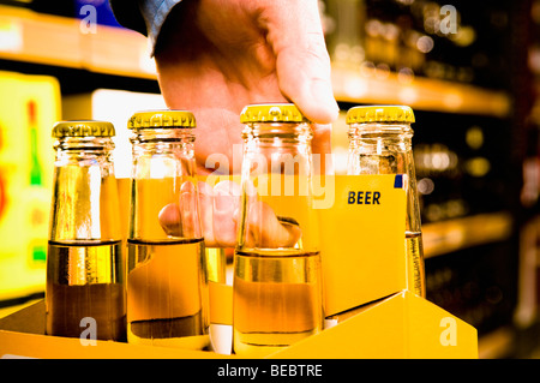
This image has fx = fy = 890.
Question: What size is the gold bottle cap at <381, 114> along its longest edge?
a. 2.1 centimetres b. 3.1 centimetres c. 1.5 centimetres
Answer: b.

Question: From this vantage point, how far off is the glass beer bottle at <276, 235>?
a. 24.4 centimetres b. 38.4 centimetres
Answer: b.

Question: At what distance from the camera does the gold bottle cap at <381, 114> appear?
a. 104.0 centimetres b. 163.5 centimetres c. 66.2 centimetres d. 42.1 centimetres
Answer: d.

